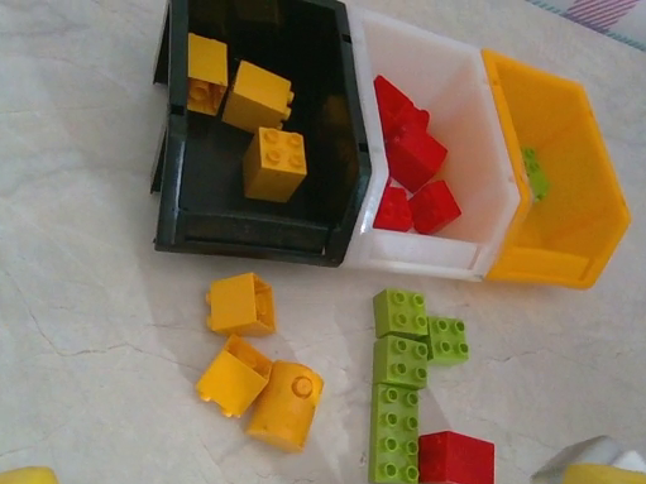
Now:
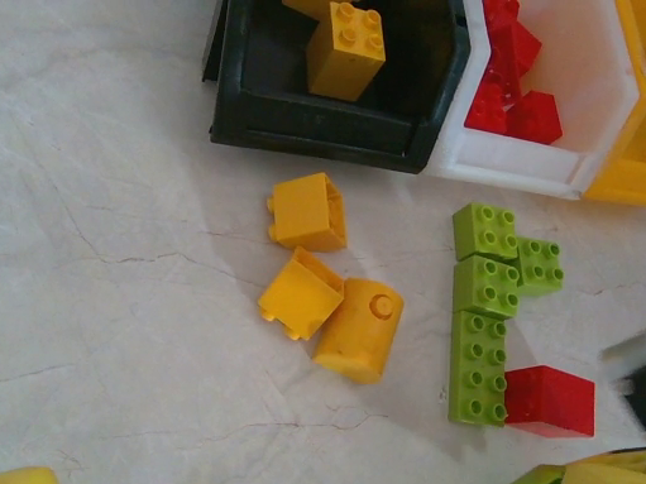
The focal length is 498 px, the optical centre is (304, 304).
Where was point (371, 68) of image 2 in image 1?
[295, 180]
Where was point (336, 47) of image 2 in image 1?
[264, 165]
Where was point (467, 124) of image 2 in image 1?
[376, 226]
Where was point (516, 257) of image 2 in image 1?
[426, 334]
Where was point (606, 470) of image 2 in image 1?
on the gripper
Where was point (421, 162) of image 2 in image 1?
[338, 259]
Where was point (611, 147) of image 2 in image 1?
[502, 239]
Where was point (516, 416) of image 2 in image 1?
[426, 476]
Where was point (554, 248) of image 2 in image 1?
[460, 325]
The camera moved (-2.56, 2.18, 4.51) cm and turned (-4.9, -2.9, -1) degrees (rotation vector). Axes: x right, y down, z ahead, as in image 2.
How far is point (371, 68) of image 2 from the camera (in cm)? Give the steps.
Match in image 1: (295, 180)
Lens distortion: small
Without the rotation = (295, 180) rotated by (4.9, 2.9, 1) degrees = (323, 134)
Shift in y = 134 - 68 = 66 px
Pixels from centre = 134 - 304 = -170 px
Depth = (focal length × move down - pixels from centre × move ahead) / shift = (498 × 2.18 - (-170) × 4.51) / 66 = (1085.64 - (-766.7)) / 66 = 1852.34 / 66 = 28.1 cm
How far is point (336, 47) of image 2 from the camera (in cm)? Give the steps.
Match in image 1: (264, 165)
Lens distortion: small
Without the rotation = (264, 165) rotated by (4.9, 2.9, 1) degrees = (291, 118)
Shift in y = 118 - 47 = 71 px
Pixels from centre = 118 - 304 = -186 px
Depth = (focal length × move down - pixels from centre × move ahead) / shift = (498 × 2.18 - (-186) × 4.51) / 71 = (1085.64 - (-838.86)) / 71 = 1924.5 / 71 = 27.1 cm
